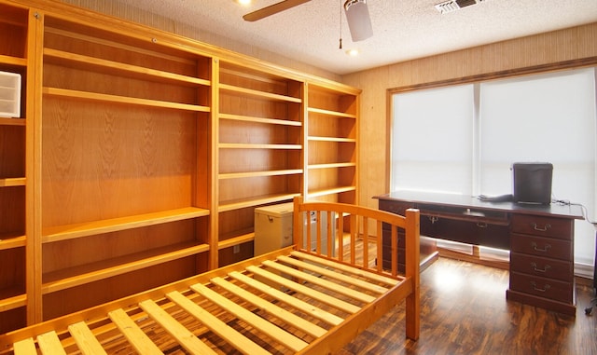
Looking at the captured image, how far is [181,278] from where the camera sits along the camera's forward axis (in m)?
3.01

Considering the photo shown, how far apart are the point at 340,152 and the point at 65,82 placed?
11.3ft

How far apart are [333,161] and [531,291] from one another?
9.12 ft

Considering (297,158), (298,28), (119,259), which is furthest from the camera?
(297,158)

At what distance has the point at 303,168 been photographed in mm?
3748

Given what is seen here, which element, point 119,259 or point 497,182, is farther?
point 497,182

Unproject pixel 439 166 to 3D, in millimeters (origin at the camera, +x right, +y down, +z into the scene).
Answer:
(1739, -138, 4012)

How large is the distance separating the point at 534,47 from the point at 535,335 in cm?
274

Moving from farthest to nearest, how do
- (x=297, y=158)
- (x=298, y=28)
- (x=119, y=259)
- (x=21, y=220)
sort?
(x=297, y=158), (x=298, y=28), (x=119, y=259), (x=21, y=220)

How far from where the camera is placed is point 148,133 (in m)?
2.74

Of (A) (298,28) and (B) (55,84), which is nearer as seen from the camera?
(B) (55,84)

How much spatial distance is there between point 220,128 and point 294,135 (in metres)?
0.91

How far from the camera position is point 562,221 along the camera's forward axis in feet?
8.11

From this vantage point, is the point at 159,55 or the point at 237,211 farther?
the point at 237,211

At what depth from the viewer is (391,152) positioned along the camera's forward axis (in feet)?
14.5

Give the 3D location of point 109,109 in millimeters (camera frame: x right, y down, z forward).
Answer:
(-1455, -525, 2512)

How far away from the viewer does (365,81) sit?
4605 millimetres

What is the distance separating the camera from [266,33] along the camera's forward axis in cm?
320

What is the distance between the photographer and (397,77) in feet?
14.0

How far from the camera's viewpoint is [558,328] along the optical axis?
7.49 feet

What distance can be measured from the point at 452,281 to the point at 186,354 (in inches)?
96.8

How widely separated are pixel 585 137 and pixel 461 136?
1.10 metres

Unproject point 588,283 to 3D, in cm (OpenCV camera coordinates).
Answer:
(269, 99, 303)
